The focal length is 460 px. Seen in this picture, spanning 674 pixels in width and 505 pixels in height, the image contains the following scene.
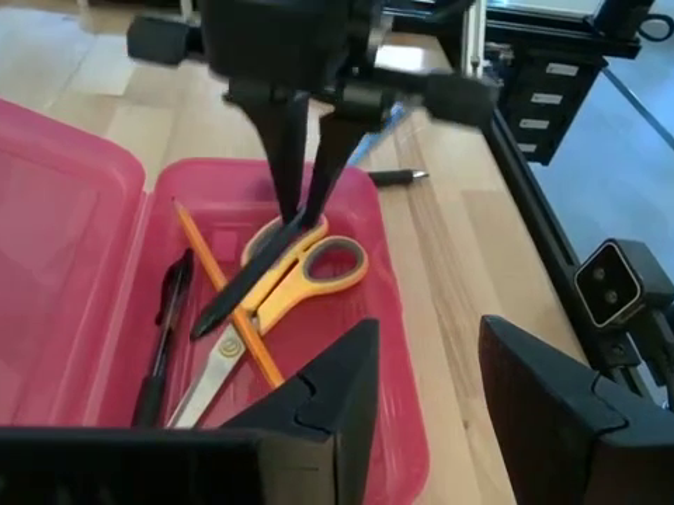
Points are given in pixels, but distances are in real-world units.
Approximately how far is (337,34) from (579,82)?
572mm

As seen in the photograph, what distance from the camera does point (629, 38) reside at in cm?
57.9

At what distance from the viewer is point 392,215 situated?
0.343 m

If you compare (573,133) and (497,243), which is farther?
(573,133)

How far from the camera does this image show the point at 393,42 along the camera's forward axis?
0.547 m

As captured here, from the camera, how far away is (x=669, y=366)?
9.42 inches

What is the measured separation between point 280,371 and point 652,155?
2.315m

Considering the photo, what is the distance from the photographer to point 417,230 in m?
0.333

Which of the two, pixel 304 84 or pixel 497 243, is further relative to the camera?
pixel 497 243

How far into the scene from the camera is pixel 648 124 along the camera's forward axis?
2.149 meters

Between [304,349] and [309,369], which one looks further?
[304,349]

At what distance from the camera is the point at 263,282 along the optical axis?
27.1 centimetres

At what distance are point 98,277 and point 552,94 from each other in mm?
613

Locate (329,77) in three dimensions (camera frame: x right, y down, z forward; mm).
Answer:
(-3, -72, 188)

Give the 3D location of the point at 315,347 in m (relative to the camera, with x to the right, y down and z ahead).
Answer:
(-0.012, 0.054, 0.261)

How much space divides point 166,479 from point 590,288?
304 mm

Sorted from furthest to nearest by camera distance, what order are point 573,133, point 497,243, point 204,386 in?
point 573,133, point 497,243, point 204,386

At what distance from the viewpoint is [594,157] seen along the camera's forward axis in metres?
1.885

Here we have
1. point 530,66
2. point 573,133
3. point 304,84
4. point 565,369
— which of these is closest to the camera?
point 565,369

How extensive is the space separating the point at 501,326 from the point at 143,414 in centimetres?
18.5

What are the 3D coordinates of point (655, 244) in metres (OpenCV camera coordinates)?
(1.154, -0.029, 1.550)

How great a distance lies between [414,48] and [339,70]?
15.03 inches

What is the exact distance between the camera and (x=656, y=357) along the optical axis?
0.246m
